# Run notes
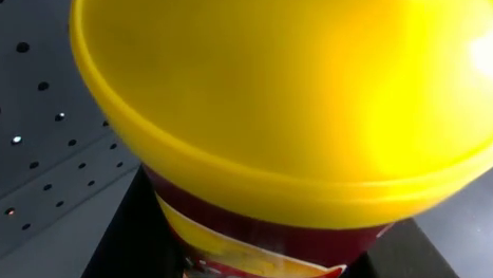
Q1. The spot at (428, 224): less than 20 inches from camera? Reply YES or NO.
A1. YES.

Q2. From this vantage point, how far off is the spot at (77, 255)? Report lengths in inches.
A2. 8.9

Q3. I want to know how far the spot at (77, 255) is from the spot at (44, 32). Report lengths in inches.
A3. 5.8

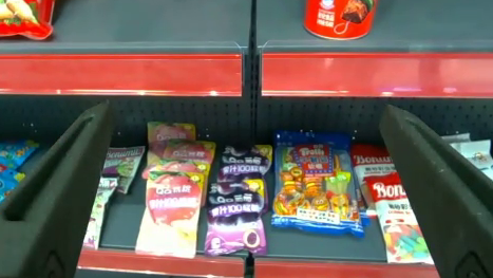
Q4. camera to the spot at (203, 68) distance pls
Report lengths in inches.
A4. 12.6

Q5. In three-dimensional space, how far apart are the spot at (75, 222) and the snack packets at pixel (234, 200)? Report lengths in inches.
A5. 23.4

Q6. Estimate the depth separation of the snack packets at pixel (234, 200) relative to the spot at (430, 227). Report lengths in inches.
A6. 22.5

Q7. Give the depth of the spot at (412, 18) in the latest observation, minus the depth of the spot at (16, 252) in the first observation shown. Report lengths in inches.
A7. 4.9

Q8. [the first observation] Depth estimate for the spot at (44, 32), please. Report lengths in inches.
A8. 6.6

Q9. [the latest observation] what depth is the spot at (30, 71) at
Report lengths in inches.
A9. 13.1

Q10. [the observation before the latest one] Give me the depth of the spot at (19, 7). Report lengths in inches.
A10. 6.1

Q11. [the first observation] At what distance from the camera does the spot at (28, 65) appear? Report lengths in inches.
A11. 6.8

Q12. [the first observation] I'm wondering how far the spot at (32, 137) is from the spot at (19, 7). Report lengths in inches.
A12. 3.0

